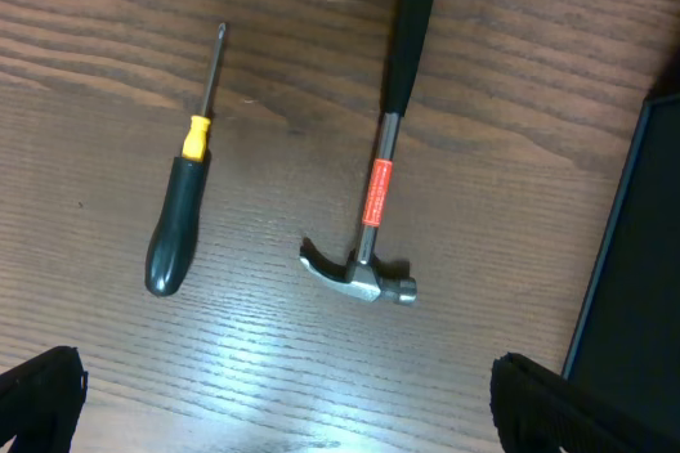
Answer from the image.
[request] From the camera's view, does the screwdriver at x=173, y=243 sit to the right or to the left of the hammer at x=356, y=281?
[reply] left
[request] Does a 10 inches forward stroke of the gripper carry the fingertips past the screwdriver at x=173, y=243? Write 1 for yes and 0 for no.
[reply] 1
